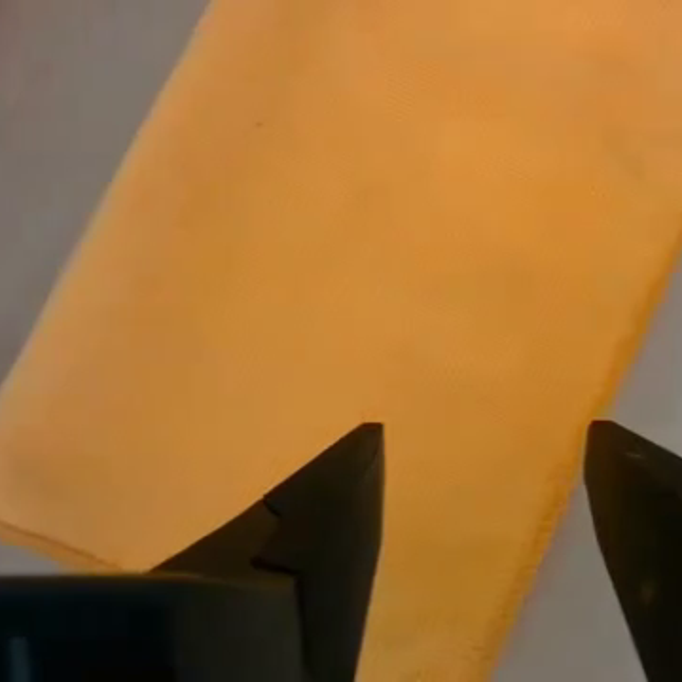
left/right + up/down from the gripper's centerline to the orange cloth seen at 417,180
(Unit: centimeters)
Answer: Just 1 cm left and 4 cm up.
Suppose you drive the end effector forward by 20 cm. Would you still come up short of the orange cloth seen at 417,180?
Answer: No.
